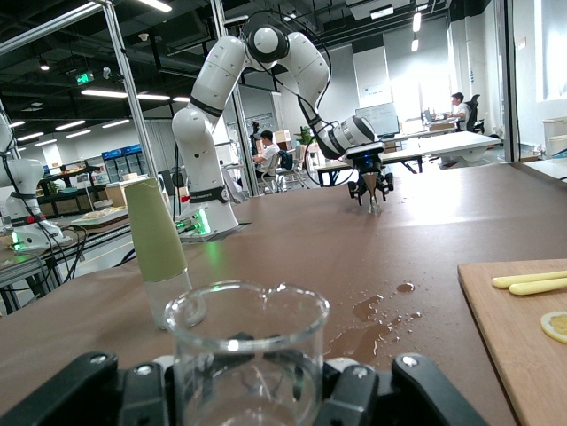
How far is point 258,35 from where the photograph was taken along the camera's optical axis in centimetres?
100.1

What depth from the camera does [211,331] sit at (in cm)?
13.5

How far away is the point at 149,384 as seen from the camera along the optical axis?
0.104 metres

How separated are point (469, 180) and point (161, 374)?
4.269 feet

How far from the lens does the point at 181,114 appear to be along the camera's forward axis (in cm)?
97.5

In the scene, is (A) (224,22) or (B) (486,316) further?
(A) (224,22)

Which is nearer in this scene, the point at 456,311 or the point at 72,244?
the point at 456,311

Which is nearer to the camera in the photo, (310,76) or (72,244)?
(310,76)

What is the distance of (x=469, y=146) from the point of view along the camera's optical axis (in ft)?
7.847

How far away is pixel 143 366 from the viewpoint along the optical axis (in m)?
0.113

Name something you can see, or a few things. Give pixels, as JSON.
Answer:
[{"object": "beaker", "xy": [248, 354]}]

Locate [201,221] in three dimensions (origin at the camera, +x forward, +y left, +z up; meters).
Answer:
(1.070, 0.263, -0.021)

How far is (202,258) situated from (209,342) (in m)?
0.806

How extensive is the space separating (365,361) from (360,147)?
2.528 ft

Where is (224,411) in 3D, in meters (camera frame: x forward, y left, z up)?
(0.103, 0.019, -0.060)

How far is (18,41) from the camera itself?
1985 mm

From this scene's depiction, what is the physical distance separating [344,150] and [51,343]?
2.930ft

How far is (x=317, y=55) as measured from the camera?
3.533 feet
